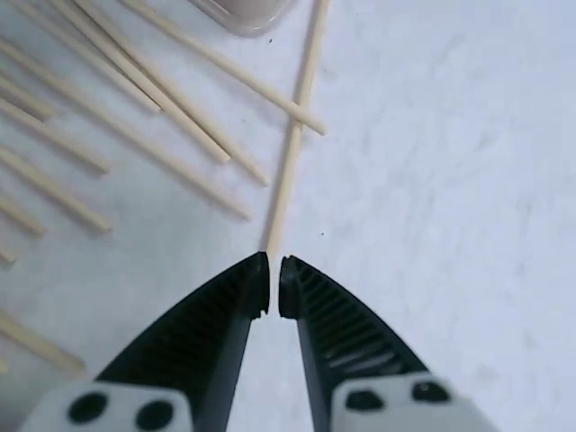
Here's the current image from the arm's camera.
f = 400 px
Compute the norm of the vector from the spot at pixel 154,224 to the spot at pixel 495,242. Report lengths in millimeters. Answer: 166 mm
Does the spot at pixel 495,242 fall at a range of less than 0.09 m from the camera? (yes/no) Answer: no
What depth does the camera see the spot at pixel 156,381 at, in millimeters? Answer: 82 mm
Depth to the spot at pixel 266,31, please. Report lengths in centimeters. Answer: 20.5 cm
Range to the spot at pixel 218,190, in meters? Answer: 0.186 m
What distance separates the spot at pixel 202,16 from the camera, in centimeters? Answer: 20.1 cm
